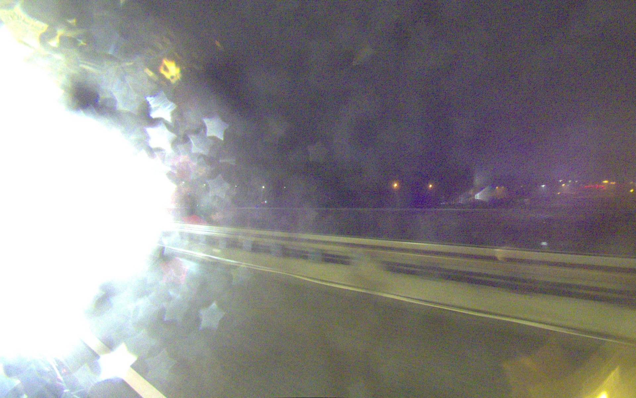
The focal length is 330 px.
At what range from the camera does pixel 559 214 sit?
21.8 feet

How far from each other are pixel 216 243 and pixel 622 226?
35.2ft

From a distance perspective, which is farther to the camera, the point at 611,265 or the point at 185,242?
the point at 185,242

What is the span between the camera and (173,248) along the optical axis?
37.6ft

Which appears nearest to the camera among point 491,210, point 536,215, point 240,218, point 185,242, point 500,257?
point 500,257

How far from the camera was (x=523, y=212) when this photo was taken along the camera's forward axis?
280 inches

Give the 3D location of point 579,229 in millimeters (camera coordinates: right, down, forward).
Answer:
(5286, 598, 6562)

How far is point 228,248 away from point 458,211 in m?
6.57

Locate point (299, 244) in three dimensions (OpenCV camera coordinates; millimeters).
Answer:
(-299, 1043, 7539)

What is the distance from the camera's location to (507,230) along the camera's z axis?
24.1ft

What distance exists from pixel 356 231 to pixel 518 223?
168 inches

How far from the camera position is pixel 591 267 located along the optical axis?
4121 millimetres

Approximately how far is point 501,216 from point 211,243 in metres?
8.87

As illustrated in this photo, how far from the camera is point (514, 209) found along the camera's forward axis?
7.17 meters

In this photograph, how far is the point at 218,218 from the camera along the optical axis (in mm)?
16068

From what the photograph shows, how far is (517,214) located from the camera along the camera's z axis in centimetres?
713

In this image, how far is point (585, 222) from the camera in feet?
21.1

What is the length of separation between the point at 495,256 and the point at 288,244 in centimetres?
437

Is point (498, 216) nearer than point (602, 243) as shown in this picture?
No

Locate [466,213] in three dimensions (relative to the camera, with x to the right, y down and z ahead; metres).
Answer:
(3.67, 0.37, 7.91)

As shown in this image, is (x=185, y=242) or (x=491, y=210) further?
(x=185, y=242)

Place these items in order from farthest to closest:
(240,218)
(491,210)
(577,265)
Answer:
(240,218) → (491,210) → (577,265)

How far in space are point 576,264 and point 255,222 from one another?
11105 millimetres
